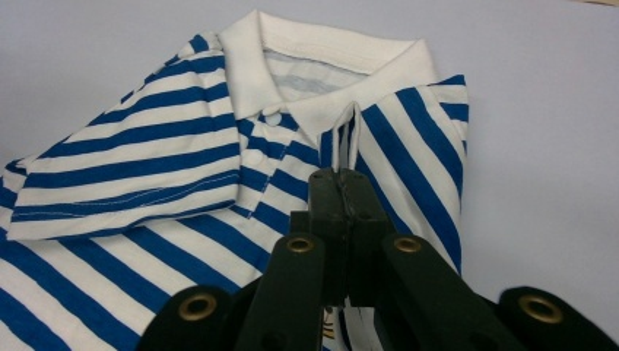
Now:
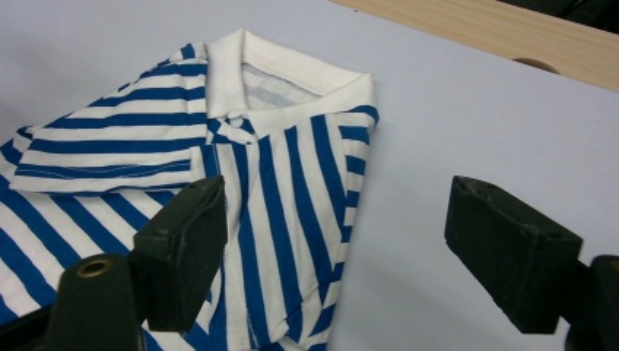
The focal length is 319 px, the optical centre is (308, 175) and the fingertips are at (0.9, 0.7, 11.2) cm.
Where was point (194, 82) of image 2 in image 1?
[213, 79]
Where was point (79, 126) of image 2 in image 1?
[82, 151]
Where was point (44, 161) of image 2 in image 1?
[46, 200]
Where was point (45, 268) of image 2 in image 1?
[69, 334]
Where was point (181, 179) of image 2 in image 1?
[222, 197]
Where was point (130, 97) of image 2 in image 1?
[138, 107]
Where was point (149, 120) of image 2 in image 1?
[166, 132]
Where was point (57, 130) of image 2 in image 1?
[56, 160]
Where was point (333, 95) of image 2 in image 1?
[385, 71]
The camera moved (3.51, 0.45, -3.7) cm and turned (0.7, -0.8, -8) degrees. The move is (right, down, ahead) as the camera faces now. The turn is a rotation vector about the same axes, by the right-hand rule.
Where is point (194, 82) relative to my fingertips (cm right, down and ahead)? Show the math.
In image 1: (213, 79)
Lens distortion: small
Without the rotation = (213, 79) rotated by (-0.7, 0.8, 8) degrees = (232, 72)
Parallax in x = 232 - 194 = 38 px
Pixels from centre = 232 - 308 = -76 px
Depth = (focal length * move right - pixels from centre * move ahead) / parallax = (319 * 3.51 - (-76) * (-3.7)) / 38 = (1119.69 - 281.2) / 38 = 838.49 / 38 = 22.1 cm
Right of the camera = (x - centre x) * depth / focal length = (194 - 308) * 22.1 / 319 = -7.9 cm
Down from the camera = (y - centre y) * depth / focal length = (82 - 175) * 22.1 / 319 = -6.4 cm
Offset = (right, down, depth) - fingertips = (-7.9, -6.4, 22.1) - (0.9, 0.7, 11.2) = (-8.8, -7.1, 10.9) cm
Between the fingers? no
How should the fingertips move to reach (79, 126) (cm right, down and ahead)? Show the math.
In image 1: (82, 151)
Lens distortion: small
Without the rotation = (82, 151) rotated by (-0.7, 0.8, 8) degrees = (94, 125)
Parallax in x = 94 - 79 = 15 px
Pixels from centre = 94 - 308 = -214 px
Depth = (focal length * move right - pixels from centre * move ahead) / parallax = (319 * 3.51 - (-214) * (-3.7)) / 15 = (1119.69 - 791.8) / 15 = 327.89 / 15 = 21.9 cm
Right of the camera ≈ -16.0 cm
Down from the camera ≈ -3.4 cm
Offset = (right, down, depth) - fingertips = (-16.0, -3.4, 21.9) - (0.9, 0.7, 11.2) = (-16.9, -4.1, 10.7) cm
Between the fingers? no
